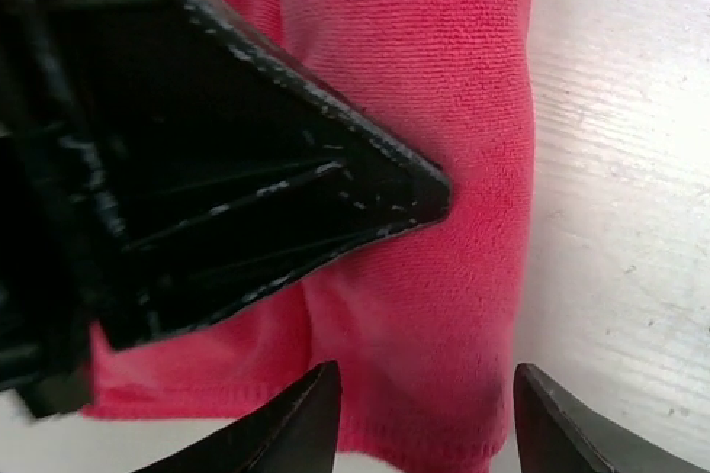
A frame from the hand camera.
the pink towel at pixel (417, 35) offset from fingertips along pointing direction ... 5.1 centimeters
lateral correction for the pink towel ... left: 0.2 centimeters
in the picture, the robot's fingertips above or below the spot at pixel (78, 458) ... above
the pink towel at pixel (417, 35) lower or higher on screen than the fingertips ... higher
